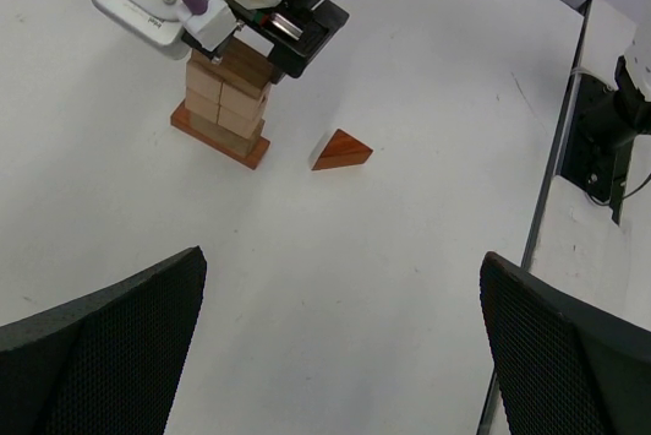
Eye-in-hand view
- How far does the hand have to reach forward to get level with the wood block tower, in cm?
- That'd be 22.7 centimeters.
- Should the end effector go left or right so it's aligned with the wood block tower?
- Going by the photo, left.
